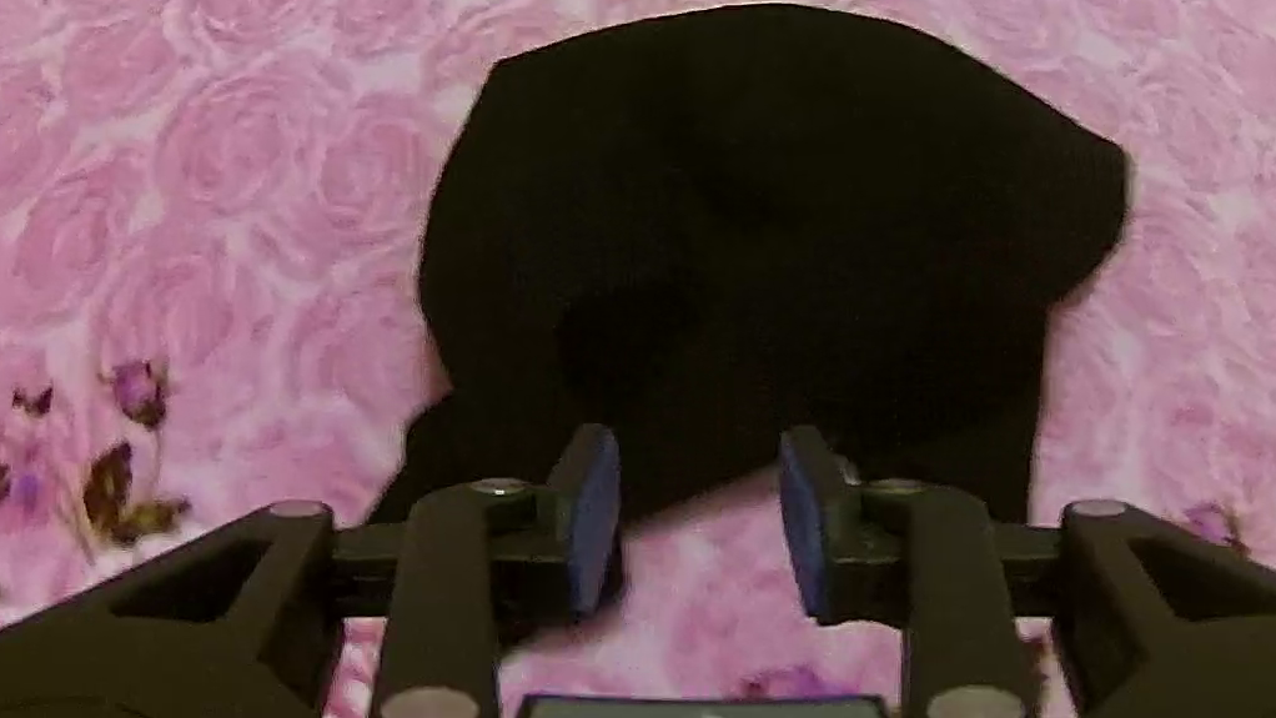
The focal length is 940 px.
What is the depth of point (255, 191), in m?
0.54
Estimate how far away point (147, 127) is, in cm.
55.4
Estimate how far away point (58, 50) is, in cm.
58.1
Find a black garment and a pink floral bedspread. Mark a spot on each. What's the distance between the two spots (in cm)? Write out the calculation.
Black garment: at (697, 232), depth ≈ 47.9 cm
Pink floral bedspread: at (114, 306), depth ≈ 47.7 cm
Gap across the image ≈ 35.2 cm
Depth gap = 47.9 - 47.7 = 0.2 cm
Distance = √(gap across the image² + depth gap²) = √(35.2² + 0.2²) = 35.2 cm
